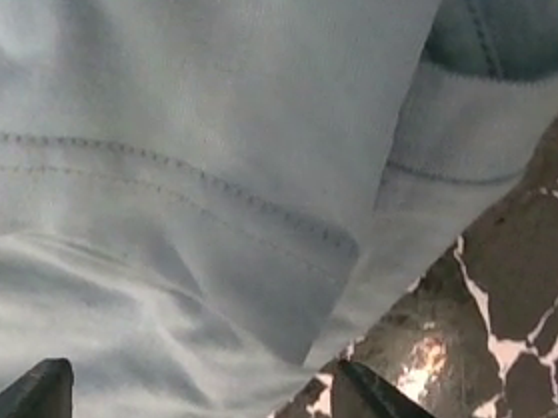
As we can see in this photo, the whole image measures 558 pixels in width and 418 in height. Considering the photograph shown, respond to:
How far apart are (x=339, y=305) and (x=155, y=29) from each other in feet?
0.212

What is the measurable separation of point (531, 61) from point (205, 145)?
0.184 feet

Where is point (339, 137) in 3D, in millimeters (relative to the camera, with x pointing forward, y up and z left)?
(134, 12, -10)

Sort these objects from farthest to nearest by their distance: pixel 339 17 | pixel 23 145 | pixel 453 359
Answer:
pixel 453 359 → pixel 23 145 → pixel 339 17

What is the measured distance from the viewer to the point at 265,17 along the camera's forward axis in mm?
125

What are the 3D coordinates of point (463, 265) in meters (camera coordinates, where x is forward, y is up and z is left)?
(0.161, -0.012, -0.037)

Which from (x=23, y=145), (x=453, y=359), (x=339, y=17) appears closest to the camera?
(x=339, y=17)

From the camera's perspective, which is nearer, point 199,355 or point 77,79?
point 77,79

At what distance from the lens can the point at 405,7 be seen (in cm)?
11.9

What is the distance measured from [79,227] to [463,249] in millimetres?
77

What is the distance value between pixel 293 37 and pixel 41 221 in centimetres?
6.6

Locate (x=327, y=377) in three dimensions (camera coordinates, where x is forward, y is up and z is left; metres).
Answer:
(0.186, -0.040, -0.011)

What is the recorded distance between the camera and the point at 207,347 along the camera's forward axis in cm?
17.6

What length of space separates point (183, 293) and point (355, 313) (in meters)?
0.036

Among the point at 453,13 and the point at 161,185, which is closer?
the point at 453,13

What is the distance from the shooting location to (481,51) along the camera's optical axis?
13.0 cm

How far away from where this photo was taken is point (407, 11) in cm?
11.9

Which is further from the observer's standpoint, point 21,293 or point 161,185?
point 21,293

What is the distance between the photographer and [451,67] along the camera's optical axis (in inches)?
5.17

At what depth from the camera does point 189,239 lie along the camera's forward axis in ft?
0.502

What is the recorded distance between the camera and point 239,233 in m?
0.151

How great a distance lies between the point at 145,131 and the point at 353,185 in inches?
1.54

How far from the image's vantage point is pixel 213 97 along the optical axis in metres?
0.137
